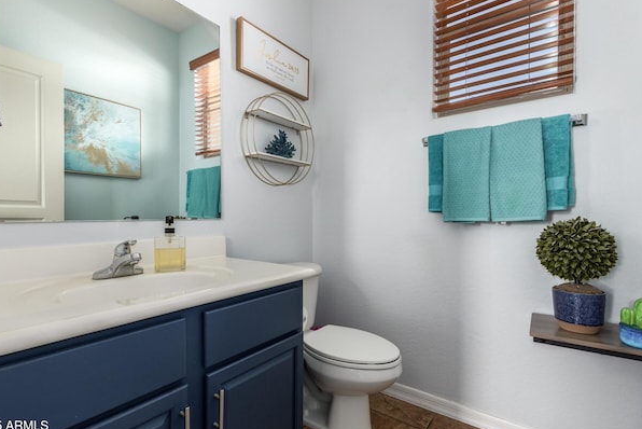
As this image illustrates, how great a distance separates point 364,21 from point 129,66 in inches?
52.1

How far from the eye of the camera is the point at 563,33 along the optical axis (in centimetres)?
141

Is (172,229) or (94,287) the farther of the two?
(172,229)

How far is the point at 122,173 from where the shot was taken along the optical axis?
4.03 ft

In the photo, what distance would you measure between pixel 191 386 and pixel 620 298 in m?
1.55

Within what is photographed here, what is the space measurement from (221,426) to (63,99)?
3.63ft

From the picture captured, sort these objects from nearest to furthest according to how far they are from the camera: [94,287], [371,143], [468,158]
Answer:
[94,287], [468,158], [371,143]

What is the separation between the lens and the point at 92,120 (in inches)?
45.0

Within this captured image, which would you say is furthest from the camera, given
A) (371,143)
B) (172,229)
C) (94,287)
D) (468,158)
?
(371,143)

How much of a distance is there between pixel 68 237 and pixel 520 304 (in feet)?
5.89

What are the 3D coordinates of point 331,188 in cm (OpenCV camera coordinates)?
(6, -16, 208)

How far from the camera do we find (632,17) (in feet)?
4.24

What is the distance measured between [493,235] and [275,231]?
3.62ft

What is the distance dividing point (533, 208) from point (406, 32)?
112cm

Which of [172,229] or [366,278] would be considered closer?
[172,229]

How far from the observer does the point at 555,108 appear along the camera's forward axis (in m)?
1.42

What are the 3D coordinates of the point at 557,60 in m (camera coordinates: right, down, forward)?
(0.98, -0.64, 1.41)

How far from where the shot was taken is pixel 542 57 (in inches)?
56.6

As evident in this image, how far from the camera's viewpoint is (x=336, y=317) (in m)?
2.07

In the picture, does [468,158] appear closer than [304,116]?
Yes

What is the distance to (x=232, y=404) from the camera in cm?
92

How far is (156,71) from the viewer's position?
1334 mm

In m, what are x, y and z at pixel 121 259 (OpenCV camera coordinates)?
(-0.64, 0.14, 1.06)
